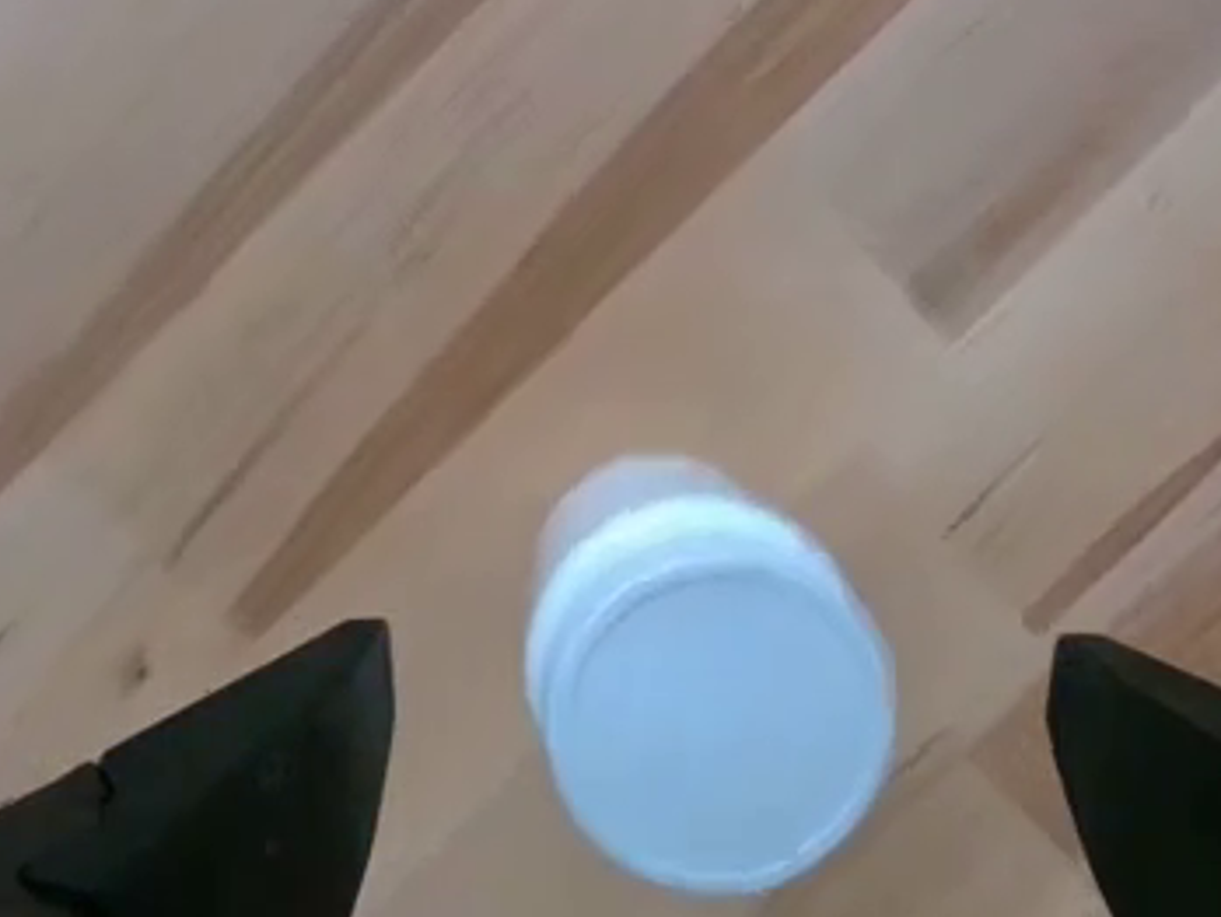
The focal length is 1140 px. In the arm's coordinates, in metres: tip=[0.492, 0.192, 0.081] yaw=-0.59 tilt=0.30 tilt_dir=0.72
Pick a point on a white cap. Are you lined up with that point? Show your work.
White cap: at (711, 670)
Where the gripper would land: (738, 684)
Gap right in the image: about -0.003 m
Gap up in the image: about 0.001 m
Image right, in the arm's axes = (cos(yaw), sin(yaw)) = (cos(-0.59), sin(-0.59)) = (0.831, -0.556)
Image up, in the arm's axes = (-sin(yaw), cos(yaw)) = (0.556, 0.831)
Move = gap right * image right + gap up * image up = -0.003 * (0.831, -0.556) + 0.001 * (0.556, 0.831) = (-0.002, 0.002) m
Goal = tip + move = (0.492, 0.192) + (-0.002, 0.002) = (0.490, 0.194) m
Distance to move = sqrt((-0.002)^2 + 0.002^2) = 0.003 m
Lined up (within 0.02 m)? 0.003 < 0.02, so yes
